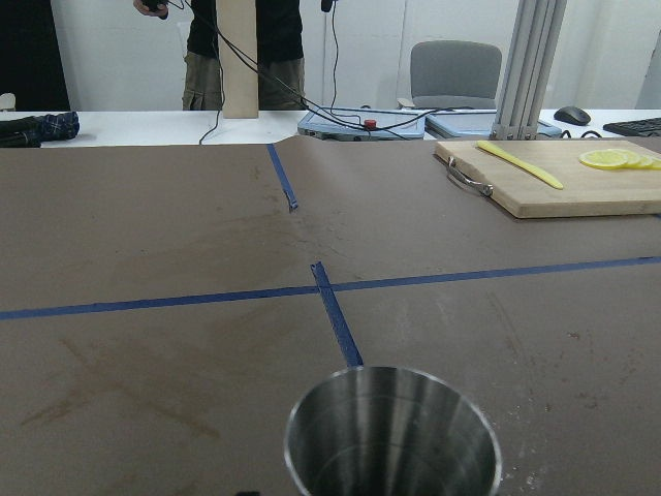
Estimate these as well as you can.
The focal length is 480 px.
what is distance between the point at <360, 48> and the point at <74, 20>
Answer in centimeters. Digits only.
137.2
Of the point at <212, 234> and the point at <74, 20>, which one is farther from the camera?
point at <74, 20>
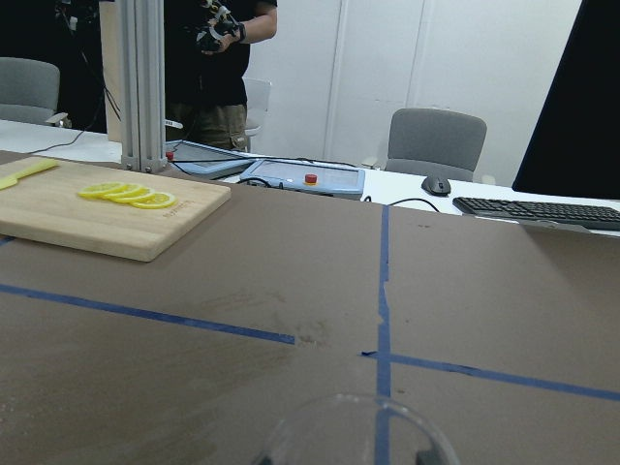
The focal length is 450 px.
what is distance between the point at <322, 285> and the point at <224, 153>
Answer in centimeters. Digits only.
88.5
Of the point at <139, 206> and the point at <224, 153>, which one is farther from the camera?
point at <224, 153>
